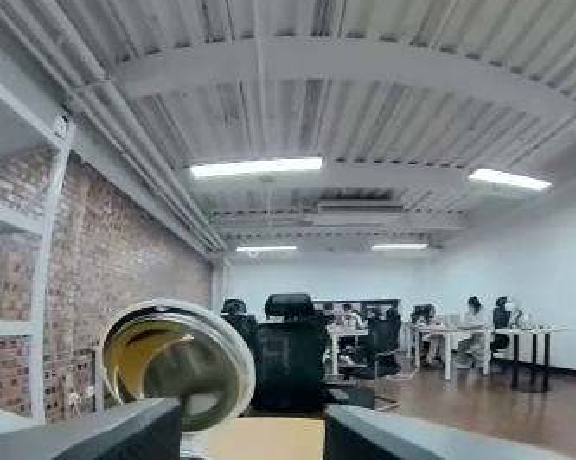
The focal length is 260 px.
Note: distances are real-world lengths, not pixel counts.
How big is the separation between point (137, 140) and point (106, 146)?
1.216 feet

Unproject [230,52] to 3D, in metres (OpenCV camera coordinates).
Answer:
(-0.357, -1.222, 1.633)

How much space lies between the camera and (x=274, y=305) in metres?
1.70

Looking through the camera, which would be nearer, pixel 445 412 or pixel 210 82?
pixel 210 82

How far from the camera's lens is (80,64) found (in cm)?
125.9

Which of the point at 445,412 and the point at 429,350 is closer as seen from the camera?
the point at 445,412

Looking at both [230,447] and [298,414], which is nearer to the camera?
[230,447]

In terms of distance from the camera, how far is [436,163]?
3.18m

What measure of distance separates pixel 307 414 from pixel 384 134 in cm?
269.8

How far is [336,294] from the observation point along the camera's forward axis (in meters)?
4.40

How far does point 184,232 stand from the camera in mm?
3962

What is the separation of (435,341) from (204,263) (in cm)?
434.2

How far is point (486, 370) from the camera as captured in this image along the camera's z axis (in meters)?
2.91

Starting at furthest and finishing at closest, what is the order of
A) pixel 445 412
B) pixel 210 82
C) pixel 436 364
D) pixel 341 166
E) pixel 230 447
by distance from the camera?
pixel 436 364 > pixel 341 166 > pixel 445 412 > pixel 210 82 > pixel 230 447

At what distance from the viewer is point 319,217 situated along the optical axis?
13.258ft

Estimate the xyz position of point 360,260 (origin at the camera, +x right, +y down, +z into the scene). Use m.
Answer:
(1.289, 0.512, 4.543)

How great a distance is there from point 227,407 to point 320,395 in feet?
5.08

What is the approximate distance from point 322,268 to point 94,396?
12.412 feet

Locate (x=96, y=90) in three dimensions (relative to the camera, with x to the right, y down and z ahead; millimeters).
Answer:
(-1285, -1030, 1477)

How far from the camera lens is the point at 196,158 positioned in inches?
116.01

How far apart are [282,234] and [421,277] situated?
8.556 ft

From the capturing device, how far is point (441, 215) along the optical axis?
172.54 inches

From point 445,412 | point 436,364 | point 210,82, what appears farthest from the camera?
point 436,364
